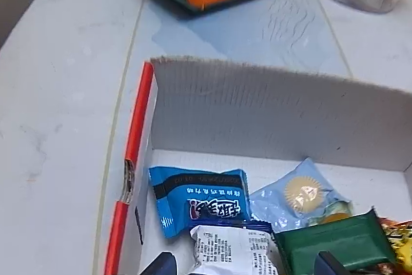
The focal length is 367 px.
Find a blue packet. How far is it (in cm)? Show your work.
Position in the image: (196, 199)
Edge pixels: (155, 204), (247, 188)
Apparent span = √((247 - 155)² + (204 - 188)²) = 93 px
Real span ≈ 7.6 cm
Depth = focal length · real span / apparent span = 367 · 7.6 / 93 = 30.0 cm
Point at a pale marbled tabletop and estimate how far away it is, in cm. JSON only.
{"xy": [21, 160], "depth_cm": 30.6}
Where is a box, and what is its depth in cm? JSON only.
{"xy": [298, 106], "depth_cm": 30.4}
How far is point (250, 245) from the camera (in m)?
0.25
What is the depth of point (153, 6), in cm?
47.7
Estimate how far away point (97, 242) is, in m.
0.28
